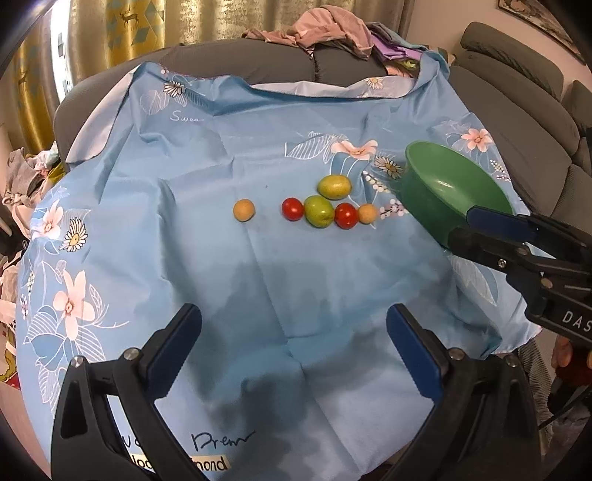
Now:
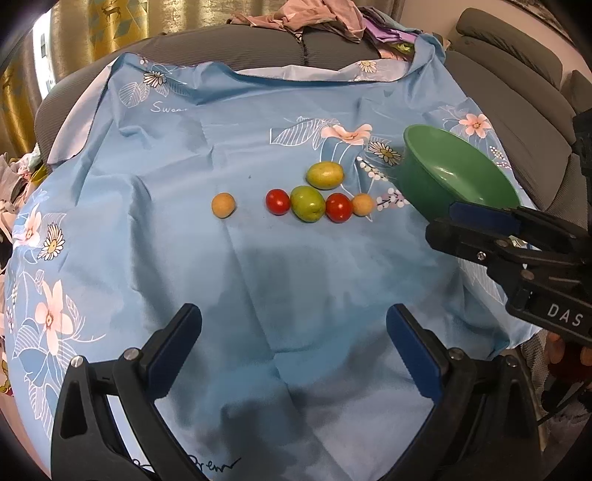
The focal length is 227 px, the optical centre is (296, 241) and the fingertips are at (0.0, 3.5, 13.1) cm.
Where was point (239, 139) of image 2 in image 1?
[257, 151]
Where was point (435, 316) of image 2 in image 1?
[429, 313]
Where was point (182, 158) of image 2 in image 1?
[204, 166]
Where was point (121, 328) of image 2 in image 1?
[146, 316]
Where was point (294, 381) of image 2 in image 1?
[305, 360]
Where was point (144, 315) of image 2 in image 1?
[172, 302]
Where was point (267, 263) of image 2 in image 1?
[282, 262]
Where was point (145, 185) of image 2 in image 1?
[170, 188]
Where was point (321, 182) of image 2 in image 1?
[330, 192]
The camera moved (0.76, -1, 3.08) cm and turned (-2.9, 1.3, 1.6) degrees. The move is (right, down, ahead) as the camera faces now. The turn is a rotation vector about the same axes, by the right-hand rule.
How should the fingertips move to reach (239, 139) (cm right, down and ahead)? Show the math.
Match in image 1: (257, 151)
Lens distortion: small
Corrected for the turn = (257, 151) rotated by (2.9, -1.3, -1.6) degrees = (248, 138)
Shift in x = 248 - 239 = 9 px, too small to triangulate
Estimated depth ~ 28.0 cm
Right of the camera ~ -7.7 cm
Down from the camera ~ -13.9 cm
Offset = (right, down, depth) - fingertips = (-7.7, -13.9, 28.0) - (0.0, 3.5, 13.1) = (-7.7, -17.4, 14.9) cm
Would closing now pinch that exact spot? no
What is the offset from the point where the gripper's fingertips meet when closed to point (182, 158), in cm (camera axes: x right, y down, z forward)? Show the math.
Match in image 1: (204, 166)
Lens distortion: too large to triangulate
Estimated depth ~ 24.5 cm
Right of the camera ~ -14.4 cm
Down from the camera ~ -10.4 cm
Offset = (right, down, depth) - fingertips = (-14.4, -10.4, 24.5) - (0.0, 3.5, 13.1) = (-14.4, -13.9, 11.4) cm
Would closing now pinch that exact spot? no
